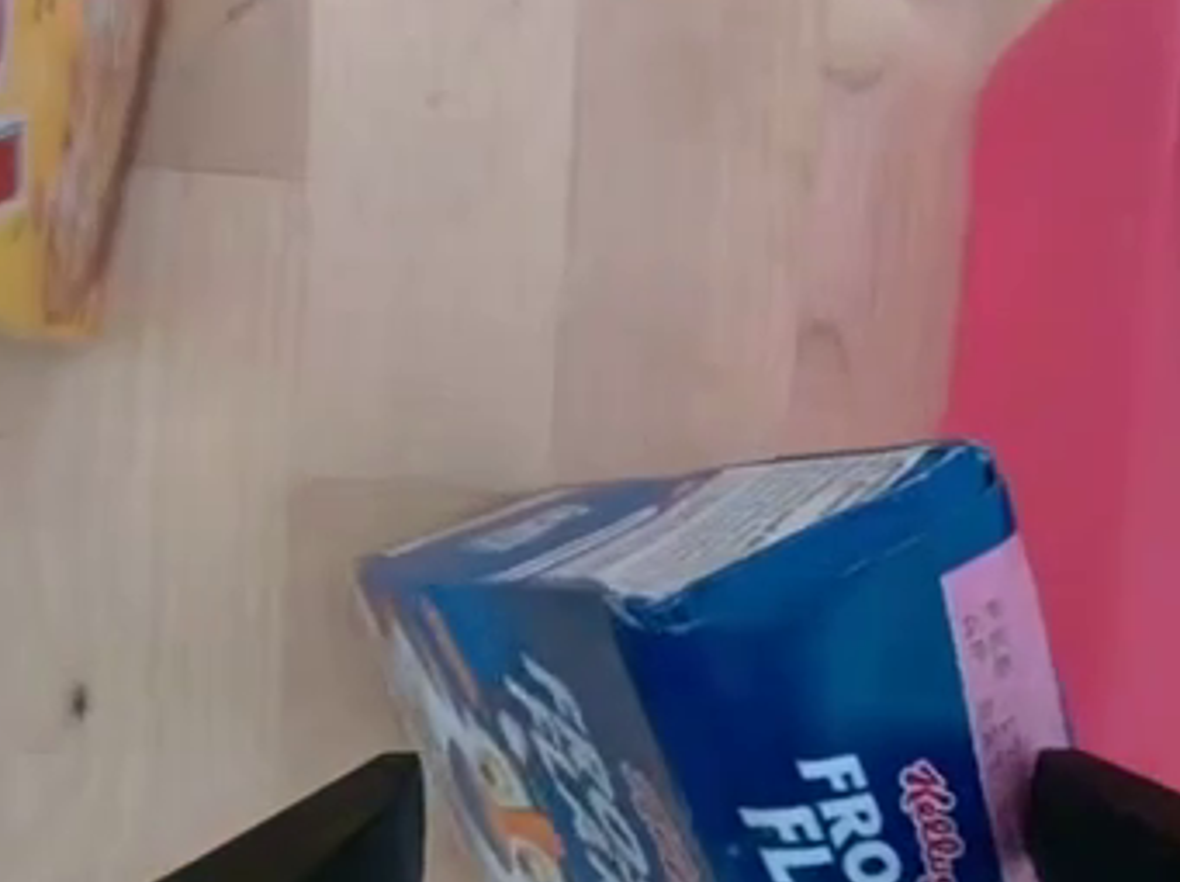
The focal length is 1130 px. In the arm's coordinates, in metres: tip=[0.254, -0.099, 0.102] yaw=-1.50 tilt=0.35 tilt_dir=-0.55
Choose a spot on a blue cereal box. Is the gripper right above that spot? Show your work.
Blue cereal box: at (752, 807)
Spot straight below the gripper: (721, 797)
Gap right in the picture ≈ -0.001 m
Gap up in the picture ≈ 0.002 m
Picture right, in the arm's axes = (cos(yaw), sin(yaw)) = (cos(-1.50), sin(-1.50)) = (0.071, -0.997)
Picture up, in the arm's axes = (-sin(yaw), cos(yaw)) = (0.997, 0.071)
Move = gap right · picture right + gap up · picture up = -0.001 · (0.071, -0.997) + 0.002 · (0.997, 0.071) = (0.002, 0.001) m
New position = tip + move = (0.254, -0.099) + (0.002, 0.001) = (0.256, -0.098) m
Distance to move = √(0.002² + 0.001²) = 0.002 m
Lined up (within 0.02 m)? 0.002 < 0.02, so yes
